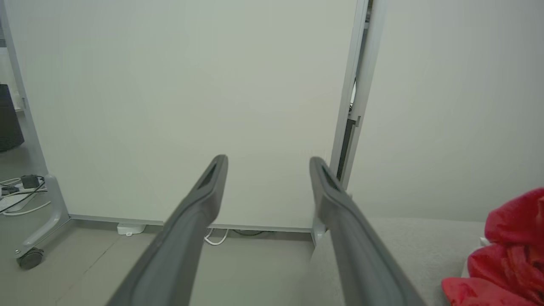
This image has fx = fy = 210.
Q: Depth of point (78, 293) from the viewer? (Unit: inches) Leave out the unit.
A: 22.1
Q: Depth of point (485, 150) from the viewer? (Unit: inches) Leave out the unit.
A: 25.2
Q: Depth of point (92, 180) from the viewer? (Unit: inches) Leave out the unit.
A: 27.7
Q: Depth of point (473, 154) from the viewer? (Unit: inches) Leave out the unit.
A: 25.5
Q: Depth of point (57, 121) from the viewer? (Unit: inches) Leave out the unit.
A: 24.8
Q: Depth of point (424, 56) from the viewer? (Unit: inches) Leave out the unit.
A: 21.7
